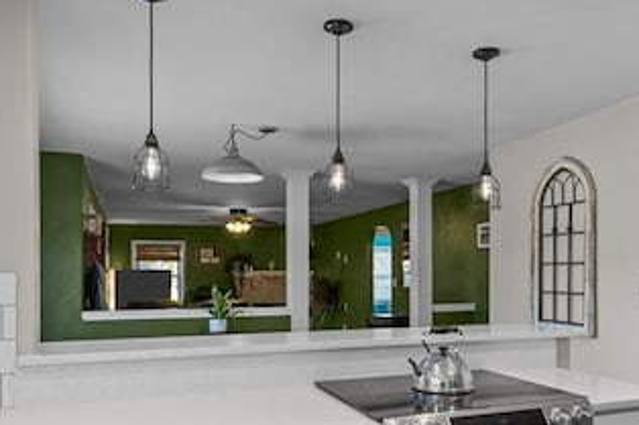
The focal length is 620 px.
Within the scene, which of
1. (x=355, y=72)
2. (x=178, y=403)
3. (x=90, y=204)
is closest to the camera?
(x=178, y=403)

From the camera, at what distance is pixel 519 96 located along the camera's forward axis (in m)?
3.78

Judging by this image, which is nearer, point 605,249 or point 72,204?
point 605,249

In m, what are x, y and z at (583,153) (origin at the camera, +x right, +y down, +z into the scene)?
(1.78, -0.39, 4.14)

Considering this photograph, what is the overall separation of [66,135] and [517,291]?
12.1 feet

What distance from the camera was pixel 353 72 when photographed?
3414mm

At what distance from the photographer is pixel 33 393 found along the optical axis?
2.04 metres

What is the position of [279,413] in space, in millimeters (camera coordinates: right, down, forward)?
(-117, 619, 1873)

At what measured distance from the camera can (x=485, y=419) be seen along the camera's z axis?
5.77 feet

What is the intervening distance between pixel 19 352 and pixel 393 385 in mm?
1262

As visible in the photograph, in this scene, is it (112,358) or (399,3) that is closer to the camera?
(112,358)

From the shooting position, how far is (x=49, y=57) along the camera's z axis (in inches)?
127

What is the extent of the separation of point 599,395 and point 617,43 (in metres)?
1.68

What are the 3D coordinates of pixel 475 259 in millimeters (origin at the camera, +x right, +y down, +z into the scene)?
(1811, 553, 7088)

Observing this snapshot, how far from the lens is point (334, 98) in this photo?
12.9 feet

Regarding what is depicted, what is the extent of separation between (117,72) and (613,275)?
3.11 metres

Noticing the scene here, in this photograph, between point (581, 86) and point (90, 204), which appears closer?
point (581, 86)

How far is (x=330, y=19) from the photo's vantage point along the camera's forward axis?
270cm

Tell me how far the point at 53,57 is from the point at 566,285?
3472 millimetres

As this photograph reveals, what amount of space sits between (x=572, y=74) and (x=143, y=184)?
228cm

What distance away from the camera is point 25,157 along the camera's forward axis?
82.2 inches

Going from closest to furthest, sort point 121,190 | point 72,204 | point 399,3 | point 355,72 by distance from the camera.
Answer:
1. point 399,3
2. point 355,72
3. point 72,204
4. point 121,190

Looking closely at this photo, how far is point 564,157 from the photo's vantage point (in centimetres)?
430
